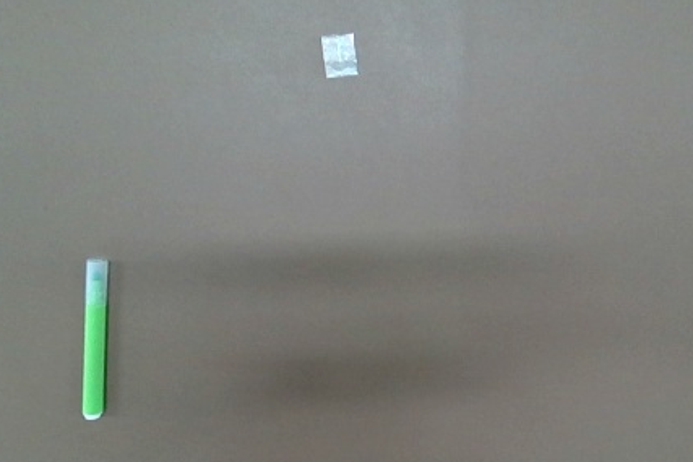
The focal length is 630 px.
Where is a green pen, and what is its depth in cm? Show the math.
Position in the image: (94, 334)
Edge pixels: (93, 419), (97, 258)
Size in pixels = √((97 - 93)² + (419 - 258)²) = 161 px
Physical size ≈ 13.4 cm
Depth = focal length × physical size / size in pixels = 630 × 13.4 / 161 = 52.4 cm
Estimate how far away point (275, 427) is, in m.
0.527
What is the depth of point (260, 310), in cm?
50.4
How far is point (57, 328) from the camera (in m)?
0.499
